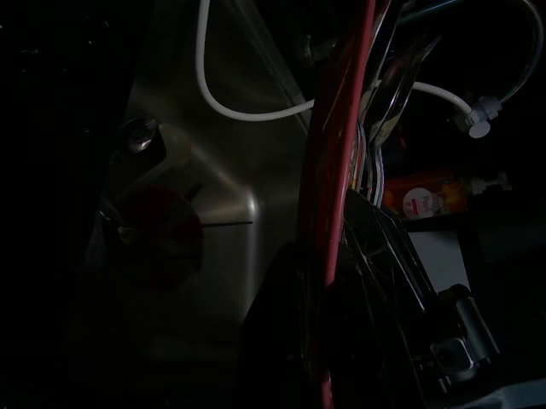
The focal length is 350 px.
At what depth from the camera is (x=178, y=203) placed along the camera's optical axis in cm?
44.9

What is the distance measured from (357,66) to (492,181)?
61.2 centimetres

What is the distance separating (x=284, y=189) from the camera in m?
0.632

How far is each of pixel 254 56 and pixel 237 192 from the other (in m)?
0.289

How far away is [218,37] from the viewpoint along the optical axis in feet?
1.272

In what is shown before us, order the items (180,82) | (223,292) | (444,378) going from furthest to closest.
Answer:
(223,292), (180,82), (444,378)

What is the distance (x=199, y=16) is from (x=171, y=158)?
208mm

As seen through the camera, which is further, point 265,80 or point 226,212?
point 226,212

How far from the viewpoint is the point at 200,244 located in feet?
1.535

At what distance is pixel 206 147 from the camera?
1.813ft

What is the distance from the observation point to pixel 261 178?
641 mm

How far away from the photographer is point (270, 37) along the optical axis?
41.3 cm

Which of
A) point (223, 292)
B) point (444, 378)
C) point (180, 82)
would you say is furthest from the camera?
point (223, 292)

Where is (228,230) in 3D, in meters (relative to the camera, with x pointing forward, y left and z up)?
(0.622, 0.088, -0.046)

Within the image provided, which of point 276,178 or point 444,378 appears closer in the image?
point 444,378

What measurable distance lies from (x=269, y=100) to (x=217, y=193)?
0.207m

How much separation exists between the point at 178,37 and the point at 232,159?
0.248m

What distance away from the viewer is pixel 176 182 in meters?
0.517

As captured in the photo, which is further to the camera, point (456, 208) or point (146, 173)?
point (456, 208)

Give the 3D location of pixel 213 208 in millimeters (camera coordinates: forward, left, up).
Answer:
(601, 110, -6)

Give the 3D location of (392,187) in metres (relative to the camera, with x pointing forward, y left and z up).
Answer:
(0.670, -0.222, 0.035)

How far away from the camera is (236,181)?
642 millimetres

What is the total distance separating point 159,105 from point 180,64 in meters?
0.077
